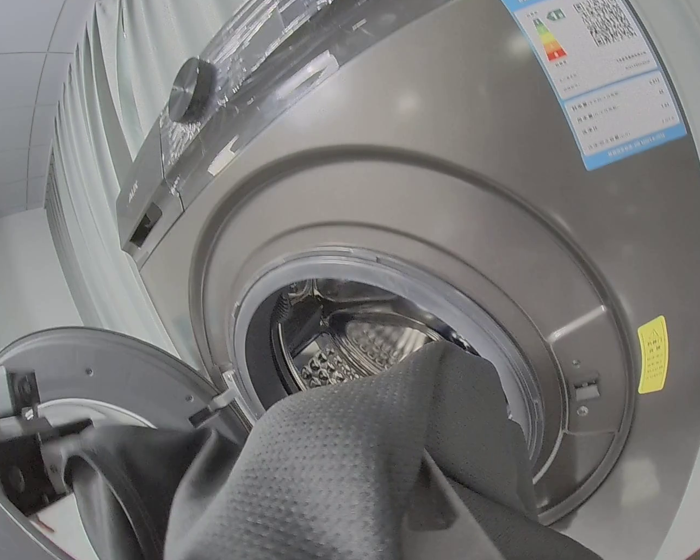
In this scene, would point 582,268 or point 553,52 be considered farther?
point 582,268

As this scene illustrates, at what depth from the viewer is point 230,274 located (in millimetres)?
281

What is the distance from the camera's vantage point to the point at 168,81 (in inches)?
37.08

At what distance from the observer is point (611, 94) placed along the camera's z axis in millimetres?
88

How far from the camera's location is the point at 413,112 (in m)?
0.141

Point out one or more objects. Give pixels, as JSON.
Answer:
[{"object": "black garment", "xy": [339, 497]}]

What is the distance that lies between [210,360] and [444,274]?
33.7 cm

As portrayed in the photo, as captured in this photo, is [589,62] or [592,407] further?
[592,407]

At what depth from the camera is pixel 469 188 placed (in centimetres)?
14.5

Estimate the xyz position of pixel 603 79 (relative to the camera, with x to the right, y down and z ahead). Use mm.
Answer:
(124, -100, 87)

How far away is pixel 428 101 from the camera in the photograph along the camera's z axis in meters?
0.135

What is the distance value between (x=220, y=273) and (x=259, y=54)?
8.25 inches

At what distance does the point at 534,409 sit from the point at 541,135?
0.586 feet

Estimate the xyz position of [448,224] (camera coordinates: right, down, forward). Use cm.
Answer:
(5.9, -3.3, 16.1)

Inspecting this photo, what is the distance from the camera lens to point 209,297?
12.39 inches

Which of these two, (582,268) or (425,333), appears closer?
(582,268)

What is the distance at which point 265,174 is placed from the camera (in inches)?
8.11

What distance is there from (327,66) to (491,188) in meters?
0.126
